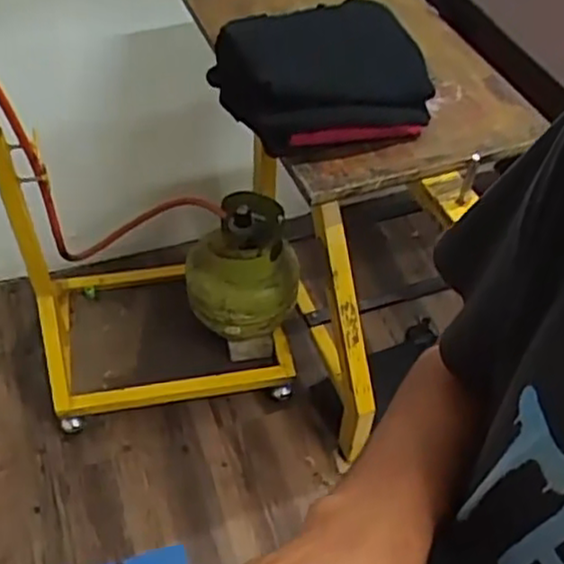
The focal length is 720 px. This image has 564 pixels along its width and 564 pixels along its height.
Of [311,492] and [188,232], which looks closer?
[311,492]

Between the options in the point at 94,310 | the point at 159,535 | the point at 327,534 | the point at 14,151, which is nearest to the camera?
the point at 327,534

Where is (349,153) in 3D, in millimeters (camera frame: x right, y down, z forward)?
(95, -181, 1028)

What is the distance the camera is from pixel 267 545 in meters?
1.503

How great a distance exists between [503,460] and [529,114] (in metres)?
0.893

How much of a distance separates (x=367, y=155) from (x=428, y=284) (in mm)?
756

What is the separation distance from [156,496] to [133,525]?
0.080 meters

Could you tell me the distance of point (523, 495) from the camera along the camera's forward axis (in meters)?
0.285

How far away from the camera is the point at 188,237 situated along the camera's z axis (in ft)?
6.388

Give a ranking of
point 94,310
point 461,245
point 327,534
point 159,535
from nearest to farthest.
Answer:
point 327,534 < point 461,245 < point 159,535 < point 94,310

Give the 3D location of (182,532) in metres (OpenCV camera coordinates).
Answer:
(-0.215, 0.539, 1.519)

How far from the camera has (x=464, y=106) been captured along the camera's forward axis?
1153 mm

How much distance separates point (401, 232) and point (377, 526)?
1.797 metres

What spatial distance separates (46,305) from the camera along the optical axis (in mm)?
1639

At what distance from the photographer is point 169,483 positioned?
1580mm

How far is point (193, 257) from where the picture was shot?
1.565m

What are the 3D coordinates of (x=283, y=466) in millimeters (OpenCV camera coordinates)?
(4, 426, 1640)

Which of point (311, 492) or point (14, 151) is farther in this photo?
point (311, 492)

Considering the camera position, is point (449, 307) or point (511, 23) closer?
point (511, 23)

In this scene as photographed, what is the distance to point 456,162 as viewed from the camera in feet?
3.454

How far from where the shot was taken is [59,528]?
1.520 metres

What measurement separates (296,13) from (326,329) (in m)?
0.736

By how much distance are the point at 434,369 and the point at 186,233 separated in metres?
1.517
